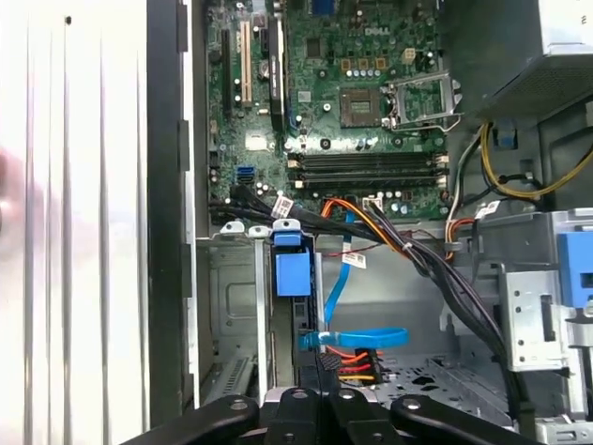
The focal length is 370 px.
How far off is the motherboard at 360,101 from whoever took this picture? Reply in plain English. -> It's about 388 mm away.
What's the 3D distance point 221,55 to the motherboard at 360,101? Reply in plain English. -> Around 152 mm, point to point.
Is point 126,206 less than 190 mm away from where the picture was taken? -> no
